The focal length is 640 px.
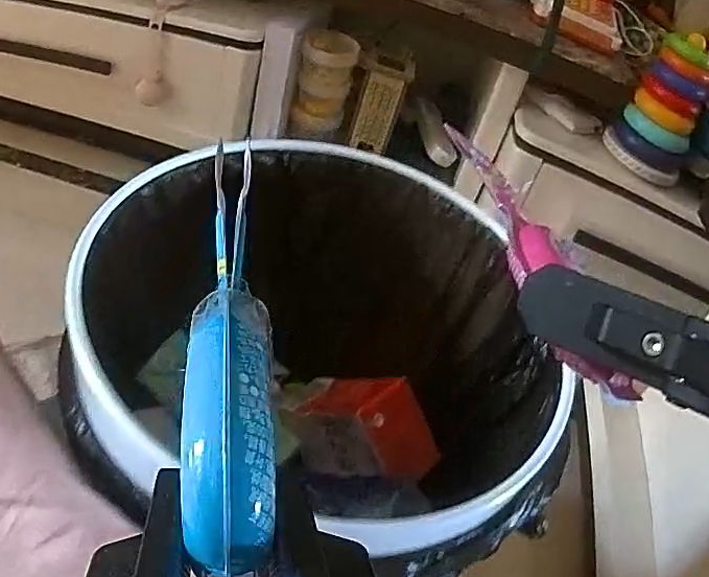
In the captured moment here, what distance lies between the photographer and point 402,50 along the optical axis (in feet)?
3.329

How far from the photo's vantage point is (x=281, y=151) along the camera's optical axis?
286 mm

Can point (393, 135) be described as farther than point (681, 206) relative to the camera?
Yes

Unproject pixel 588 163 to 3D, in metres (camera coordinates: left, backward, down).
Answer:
(-0.371, -0.956, -0.194)

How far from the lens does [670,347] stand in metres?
0.122

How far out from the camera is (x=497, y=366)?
11.18 inches

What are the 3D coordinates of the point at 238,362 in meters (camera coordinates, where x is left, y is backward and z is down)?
(0.020, -0.112, 0.013)

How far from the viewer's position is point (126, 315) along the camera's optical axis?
24.3 cm

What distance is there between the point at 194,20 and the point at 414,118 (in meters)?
0.444

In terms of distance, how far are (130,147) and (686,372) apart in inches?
41.00

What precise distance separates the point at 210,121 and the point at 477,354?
77.2cm

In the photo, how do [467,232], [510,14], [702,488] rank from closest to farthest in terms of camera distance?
[467,232]
[702,488]
[510,14]

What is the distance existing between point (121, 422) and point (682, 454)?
2.674 feet

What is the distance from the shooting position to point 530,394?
0.844 feet

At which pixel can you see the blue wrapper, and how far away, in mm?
(232, 435), 101 mm

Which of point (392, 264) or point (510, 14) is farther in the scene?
point (510, 14)

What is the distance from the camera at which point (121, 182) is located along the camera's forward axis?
0.993 metres

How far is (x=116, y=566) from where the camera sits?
8.6 centimetres
